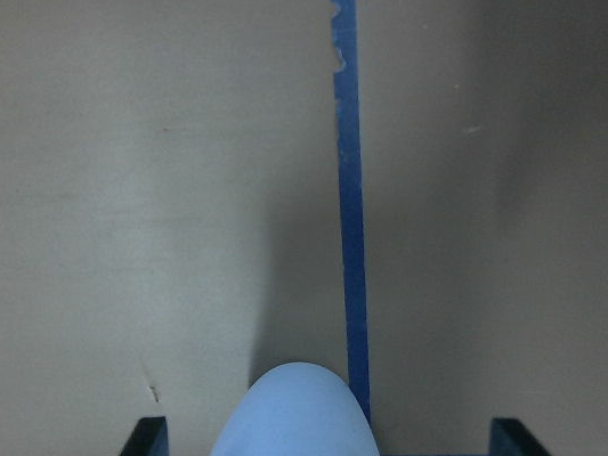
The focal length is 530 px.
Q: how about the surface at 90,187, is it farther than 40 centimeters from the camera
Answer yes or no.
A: No.
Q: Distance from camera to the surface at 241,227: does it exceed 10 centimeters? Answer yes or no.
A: Yes.
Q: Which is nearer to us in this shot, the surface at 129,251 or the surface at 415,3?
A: The surface at 415,3, it seems.
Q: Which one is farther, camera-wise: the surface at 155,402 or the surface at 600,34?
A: Looks like the surface at 155,402.
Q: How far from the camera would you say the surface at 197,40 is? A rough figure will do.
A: It's roughly 22 centimeters from the lens.
